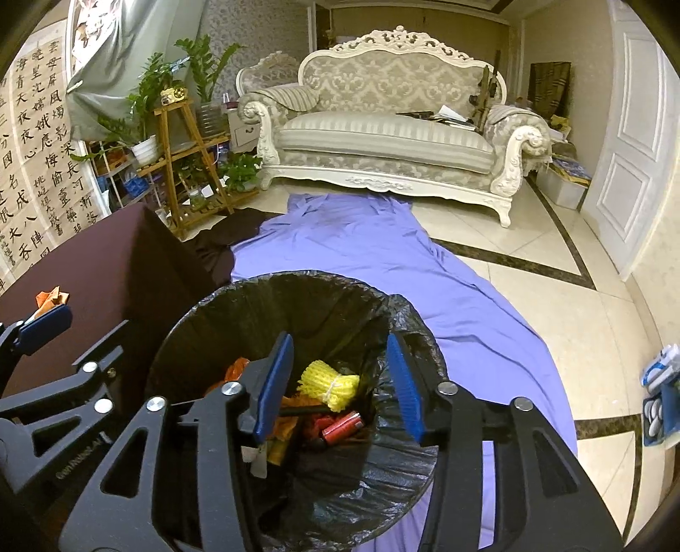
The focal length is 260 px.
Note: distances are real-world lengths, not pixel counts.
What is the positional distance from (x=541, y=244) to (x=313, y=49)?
458.7cm

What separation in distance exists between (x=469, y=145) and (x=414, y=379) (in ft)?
4.540

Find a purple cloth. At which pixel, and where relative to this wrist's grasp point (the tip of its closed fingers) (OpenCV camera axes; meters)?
(361, 255), offset (0.089, -0.122, 1.020)

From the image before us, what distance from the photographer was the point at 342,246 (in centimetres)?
119.8

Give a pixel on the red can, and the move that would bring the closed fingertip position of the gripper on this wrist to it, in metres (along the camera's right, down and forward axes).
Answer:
(342, 427), offset (0.000, 0.134, 0.129)

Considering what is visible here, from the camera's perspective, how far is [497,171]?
1.156 m

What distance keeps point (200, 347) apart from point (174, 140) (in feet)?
4.598

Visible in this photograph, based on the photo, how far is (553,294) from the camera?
94.4 cm

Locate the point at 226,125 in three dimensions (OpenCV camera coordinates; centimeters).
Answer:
(-69.8, -90.9, 129.2)

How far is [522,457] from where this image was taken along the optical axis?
4.3 cm

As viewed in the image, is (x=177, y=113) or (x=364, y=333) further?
(x=177, y=113)

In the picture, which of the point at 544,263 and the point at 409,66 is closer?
the point at 544,263

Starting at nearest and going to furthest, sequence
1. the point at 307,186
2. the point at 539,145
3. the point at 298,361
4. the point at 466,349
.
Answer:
the point at 298,361
the point at 466,349
the point at 539,145
the point at 307,186

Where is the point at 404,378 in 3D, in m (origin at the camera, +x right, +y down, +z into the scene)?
(0.023, 0.037, 0.086)

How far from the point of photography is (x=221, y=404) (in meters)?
0.066

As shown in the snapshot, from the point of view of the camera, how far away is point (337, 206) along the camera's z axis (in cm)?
146.6

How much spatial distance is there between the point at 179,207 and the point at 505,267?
1835 mm

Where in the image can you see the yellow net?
[330, 384]

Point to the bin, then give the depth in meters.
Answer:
(298, 278), 0.280 meters

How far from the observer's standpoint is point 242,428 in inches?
2.40

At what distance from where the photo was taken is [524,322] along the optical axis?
0.838 metres
